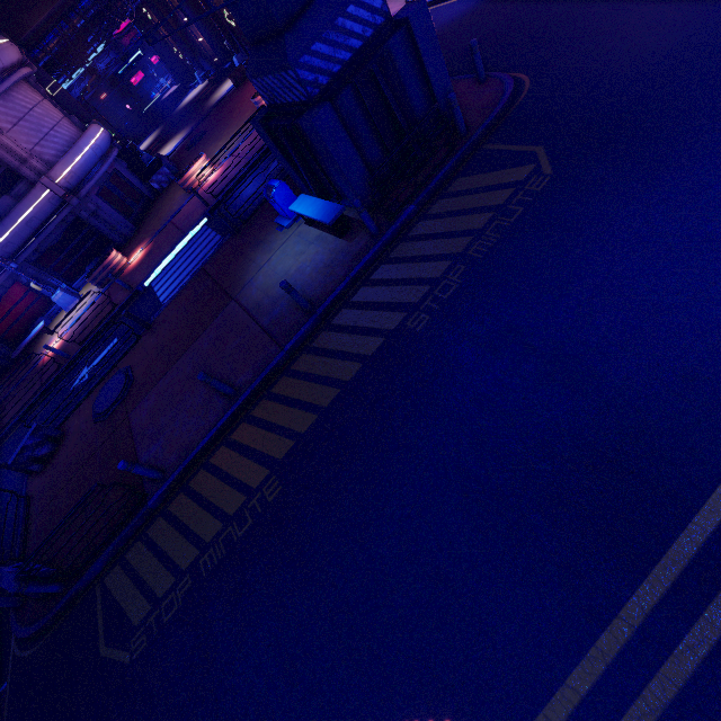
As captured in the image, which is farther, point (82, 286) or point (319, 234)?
point (82, 286)

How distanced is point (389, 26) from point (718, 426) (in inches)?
416

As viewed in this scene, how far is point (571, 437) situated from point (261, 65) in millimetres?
10760

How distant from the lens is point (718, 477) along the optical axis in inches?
162

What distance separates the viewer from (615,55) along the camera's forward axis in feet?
27.7

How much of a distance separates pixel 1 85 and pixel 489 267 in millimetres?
24792

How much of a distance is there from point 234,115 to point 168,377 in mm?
21771

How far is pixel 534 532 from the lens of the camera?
474 cm

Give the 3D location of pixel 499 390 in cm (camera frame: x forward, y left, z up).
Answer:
(592, -228, -49)

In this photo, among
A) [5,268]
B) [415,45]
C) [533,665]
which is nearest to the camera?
[533,665]

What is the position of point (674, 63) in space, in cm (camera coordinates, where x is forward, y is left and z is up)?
(743, -646, 611)

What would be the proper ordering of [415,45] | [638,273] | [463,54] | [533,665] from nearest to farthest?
1. [533,665]
2. [638,273]
3. [415,45]
4. [463,54]

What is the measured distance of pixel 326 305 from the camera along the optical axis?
9.06 m

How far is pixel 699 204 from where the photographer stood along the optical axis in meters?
5.75

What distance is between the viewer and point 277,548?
21.6 feet

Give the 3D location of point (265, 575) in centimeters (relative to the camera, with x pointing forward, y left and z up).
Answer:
(645, 170, -384)

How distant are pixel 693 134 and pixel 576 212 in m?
2.21

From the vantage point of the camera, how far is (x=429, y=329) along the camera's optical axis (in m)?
7.27

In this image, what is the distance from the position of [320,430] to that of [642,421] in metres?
5.31

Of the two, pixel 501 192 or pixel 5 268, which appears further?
pixel 5 268

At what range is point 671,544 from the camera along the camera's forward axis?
4039 millimetres

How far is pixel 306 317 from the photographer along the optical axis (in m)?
9.23
